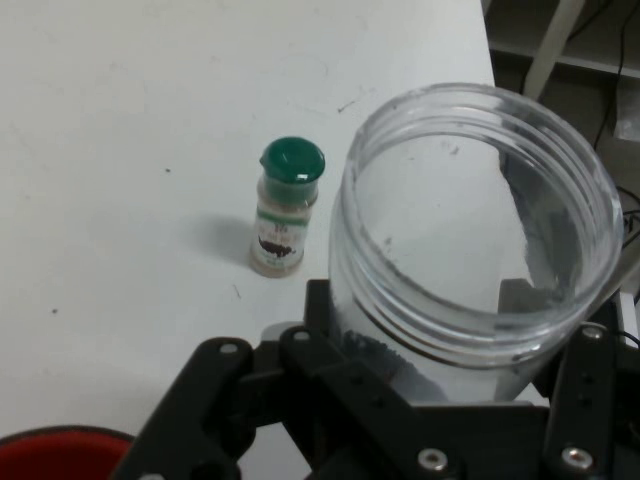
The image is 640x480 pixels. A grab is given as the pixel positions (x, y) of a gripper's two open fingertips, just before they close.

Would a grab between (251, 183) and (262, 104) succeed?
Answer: No

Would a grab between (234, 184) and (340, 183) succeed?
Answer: Yes

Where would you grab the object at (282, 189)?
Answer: [[239, 183], [336, 197]]

